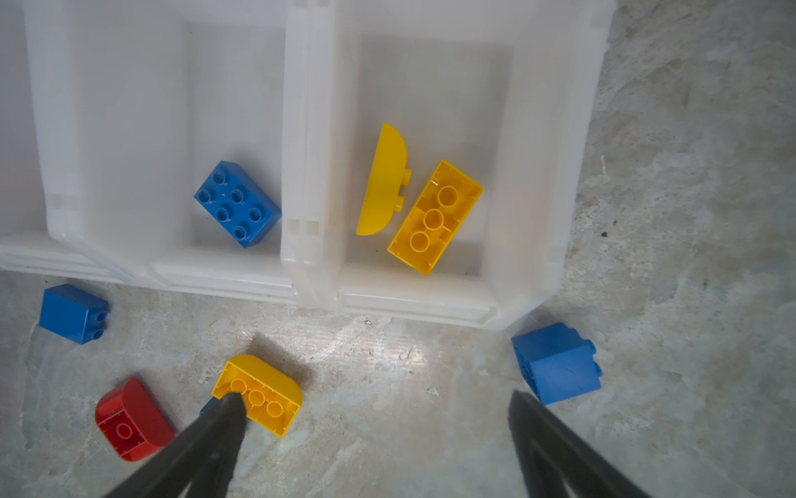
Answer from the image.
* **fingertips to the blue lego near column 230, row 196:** 6 inches
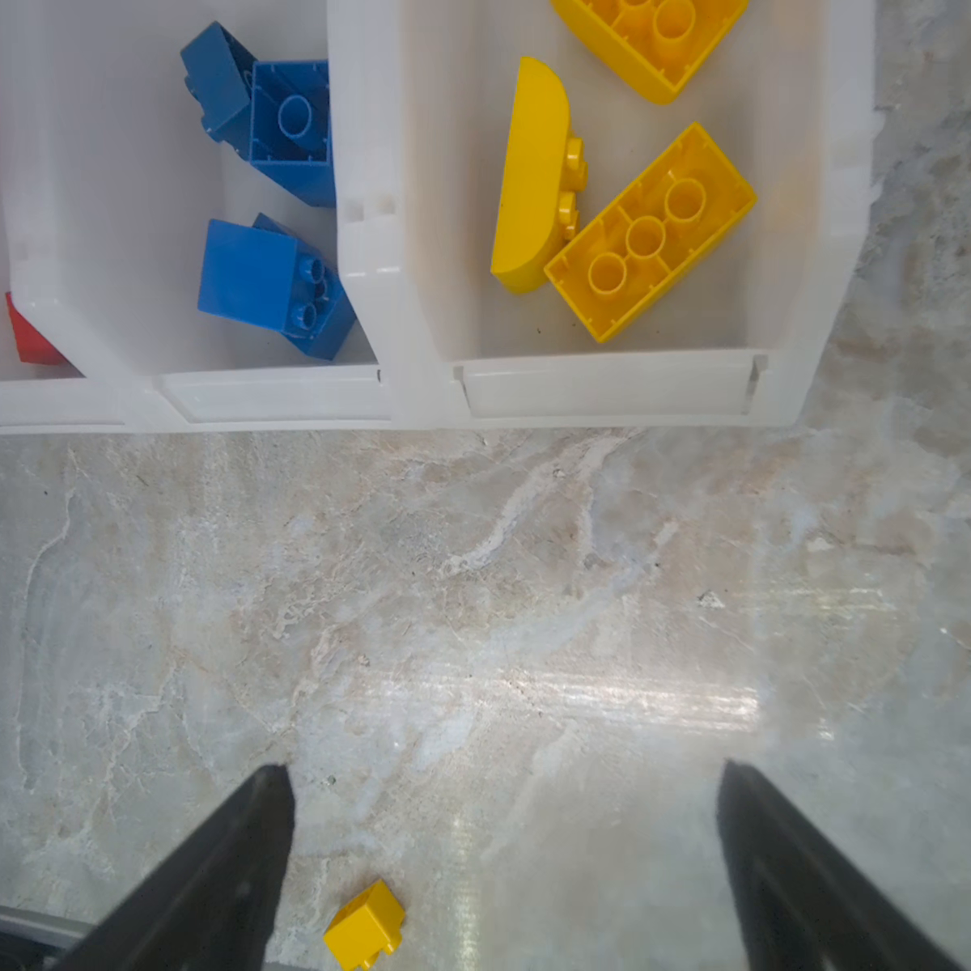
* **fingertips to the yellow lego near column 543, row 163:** 7 inches
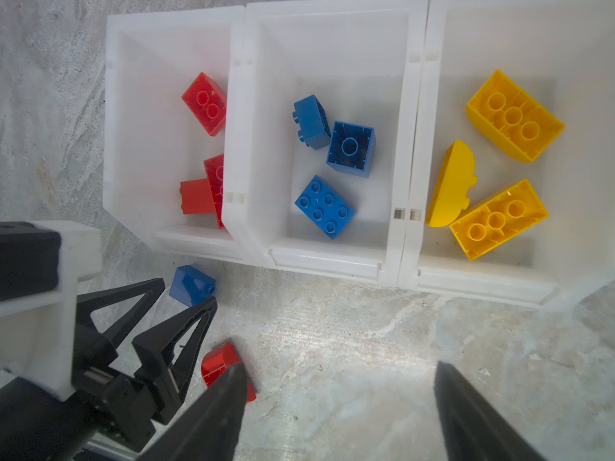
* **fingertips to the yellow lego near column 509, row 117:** 8 inches
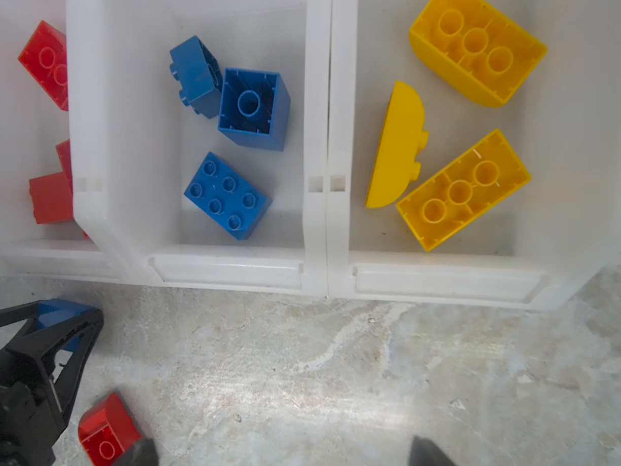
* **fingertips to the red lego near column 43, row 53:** 11 inches
